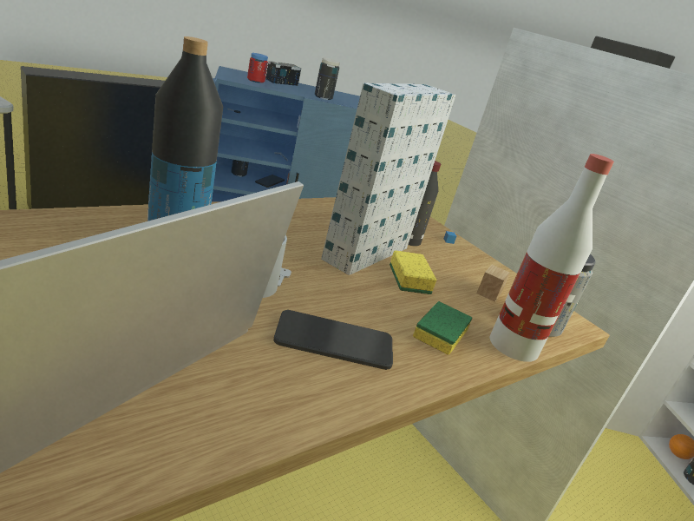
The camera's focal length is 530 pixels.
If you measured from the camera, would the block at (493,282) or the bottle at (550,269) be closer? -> bottle
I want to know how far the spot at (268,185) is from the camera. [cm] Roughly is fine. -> 234
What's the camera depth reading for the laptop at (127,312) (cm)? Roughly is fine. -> 45
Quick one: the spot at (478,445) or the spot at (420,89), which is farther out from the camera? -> spot at (478,445)
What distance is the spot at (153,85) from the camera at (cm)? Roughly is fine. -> 228
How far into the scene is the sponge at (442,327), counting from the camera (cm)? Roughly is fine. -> 76
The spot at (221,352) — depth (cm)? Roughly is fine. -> 64
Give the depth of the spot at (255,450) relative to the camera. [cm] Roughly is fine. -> 52
